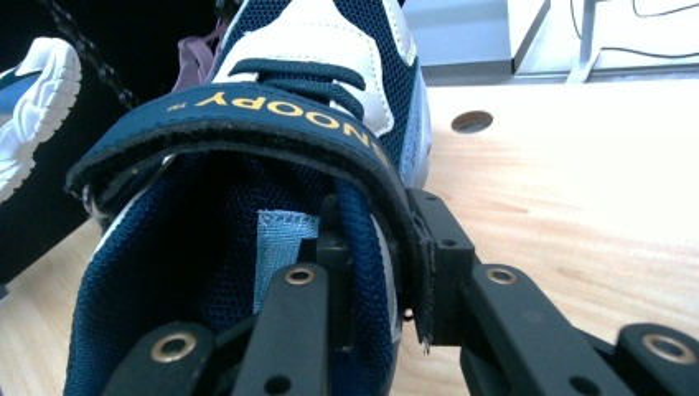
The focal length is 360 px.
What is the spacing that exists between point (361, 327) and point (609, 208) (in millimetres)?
302

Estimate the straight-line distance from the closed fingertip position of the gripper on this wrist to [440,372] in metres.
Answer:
0.185

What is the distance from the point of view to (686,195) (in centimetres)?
27.8

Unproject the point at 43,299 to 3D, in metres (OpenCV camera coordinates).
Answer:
(-0.419, 0.140, 0.488)

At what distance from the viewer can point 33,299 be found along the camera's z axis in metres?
0.496

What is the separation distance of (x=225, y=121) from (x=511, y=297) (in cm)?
6.3

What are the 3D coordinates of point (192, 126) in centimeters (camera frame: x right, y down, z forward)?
(-3.0, -1.4, 6.9)

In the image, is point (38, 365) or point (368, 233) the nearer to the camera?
point (368, 233)

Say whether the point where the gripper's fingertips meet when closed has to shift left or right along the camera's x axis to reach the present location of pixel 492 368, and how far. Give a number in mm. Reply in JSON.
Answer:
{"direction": "right", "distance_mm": 18}

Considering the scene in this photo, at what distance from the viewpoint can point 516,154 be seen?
37.4cm

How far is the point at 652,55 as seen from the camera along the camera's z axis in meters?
1.437

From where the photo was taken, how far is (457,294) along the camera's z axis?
0.077 metres

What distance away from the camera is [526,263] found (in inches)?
11.14

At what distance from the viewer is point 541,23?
5.764 ft

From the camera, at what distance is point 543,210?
313 millimetres

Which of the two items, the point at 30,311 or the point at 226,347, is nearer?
the point at 226,347

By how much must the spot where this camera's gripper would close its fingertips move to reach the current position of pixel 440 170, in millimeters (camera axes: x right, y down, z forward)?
(93, -36, 284)

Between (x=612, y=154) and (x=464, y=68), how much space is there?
161.8 cm

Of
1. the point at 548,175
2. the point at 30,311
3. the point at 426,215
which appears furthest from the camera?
the point at 30,311

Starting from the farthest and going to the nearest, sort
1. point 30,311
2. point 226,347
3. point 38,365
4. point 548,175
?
1. point 30,311
2. point 38,365
3. point 548,175
4. point 226,347

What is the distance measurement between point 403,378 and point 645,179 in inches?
10.29

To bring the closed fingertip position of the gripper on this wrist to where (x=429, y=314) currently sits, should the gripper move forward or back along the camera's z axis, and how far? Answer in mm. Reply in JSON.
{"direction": "back", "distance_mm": 34}

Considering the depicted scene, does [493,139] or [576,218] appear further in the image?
[493,139]

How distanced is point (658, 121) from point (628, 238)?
15.2 cm

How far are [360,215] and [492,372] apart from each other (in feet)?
0.130

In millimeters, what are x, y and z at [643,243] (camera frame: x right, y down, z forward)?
(218, 34, 263)

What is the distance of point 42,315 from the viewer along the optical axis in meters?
0.462
